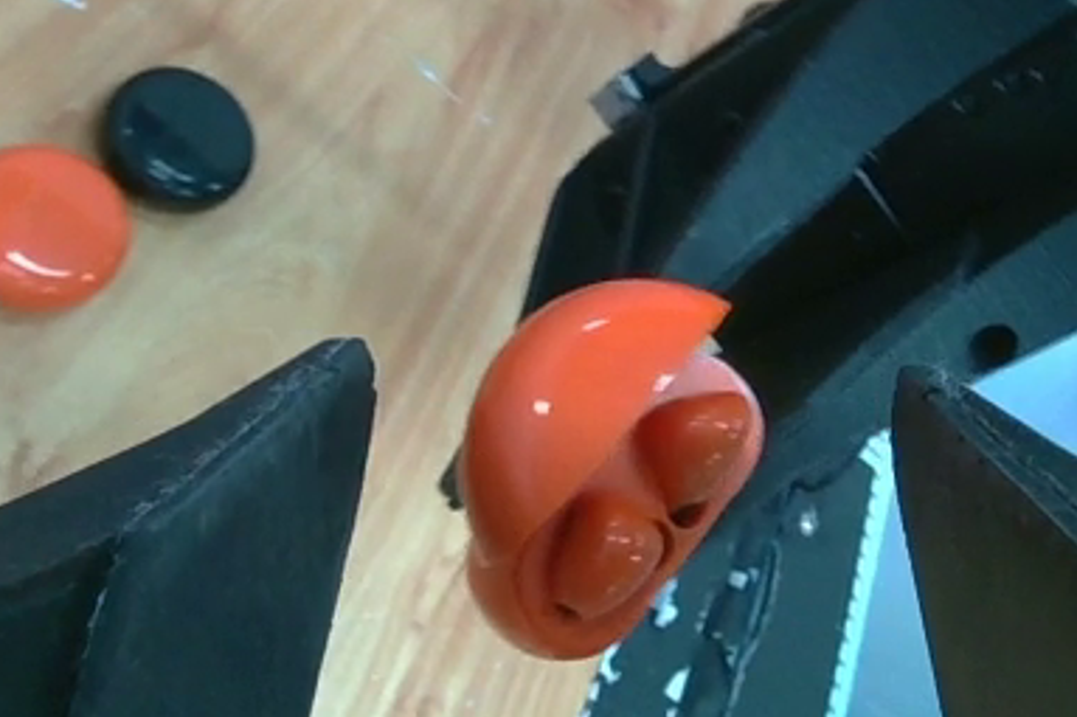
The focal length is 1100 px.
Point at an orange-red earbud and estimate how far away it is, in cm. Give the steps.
Location: (614, 434)
Edges: (481, 603), (714, 296)
Span in the image = √((714 − 481)² + (603 − 296)²) = 385 px
True span ≈ 5.0 cm
Distance = focal length × true span ÷ span in the image = 1100 × 5.0 ÷ 385 = 14.3 cm
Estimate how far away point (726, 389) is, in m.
0.159
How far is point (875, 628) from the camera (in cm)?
51.0
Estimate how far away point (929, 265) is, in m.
0.185
